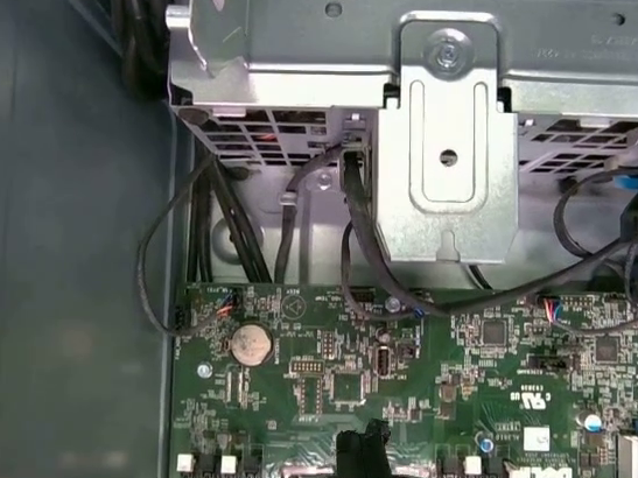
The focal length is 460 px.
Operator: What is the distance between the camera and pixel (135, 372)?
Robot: 20 centimetres.
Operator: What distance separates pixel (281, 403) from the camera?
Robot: 23 centimetres.
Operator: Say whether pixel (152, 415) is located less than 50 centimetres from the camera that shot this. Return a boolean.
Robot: True
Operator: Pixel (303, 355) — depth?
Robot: 24 centimetres.
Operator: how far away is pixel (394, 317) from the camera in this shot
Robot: 23 centimetres.
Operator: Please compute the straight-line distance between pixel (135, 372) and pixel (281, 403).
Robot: 7 centimetres.
